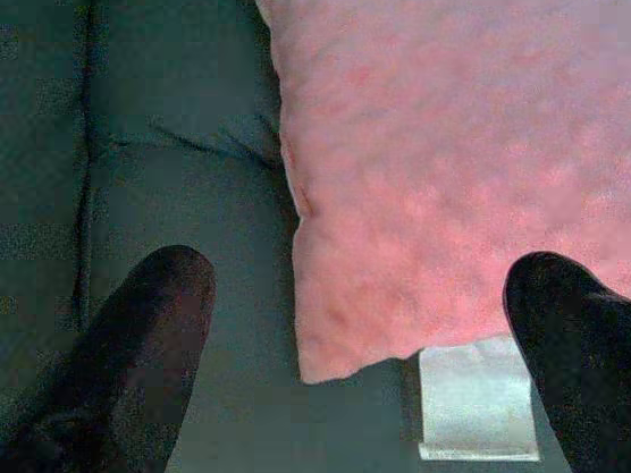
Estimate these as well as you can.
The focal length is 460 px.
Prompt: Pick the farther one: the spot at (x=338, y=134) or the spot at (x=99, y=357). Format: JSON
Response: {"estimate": "spot at (x=338, y=134)"}

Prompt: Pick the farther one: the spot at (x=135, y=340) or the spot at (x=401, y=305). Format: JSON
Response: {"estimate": "spot at (x=401, y=305)"}

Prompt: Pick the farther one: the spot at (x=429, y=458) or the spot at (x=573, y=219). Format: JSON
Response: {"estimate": "spot at (x=429, y=458)"}

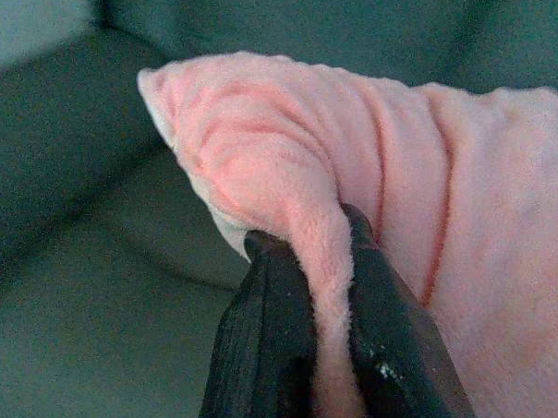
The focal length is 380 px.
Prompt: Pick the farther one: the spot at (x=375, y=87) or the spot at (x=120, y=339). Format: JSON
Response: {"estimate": "spot at (x=120, y=339)"}

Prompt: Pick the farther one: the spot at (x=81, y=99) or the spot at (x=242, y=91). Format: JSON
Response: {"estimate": "spot at (x=81, y=99)"}

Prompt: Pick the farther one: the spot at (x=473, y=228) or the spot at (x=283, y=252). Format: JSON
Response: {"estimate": "spot at (x=473, y=228)"}

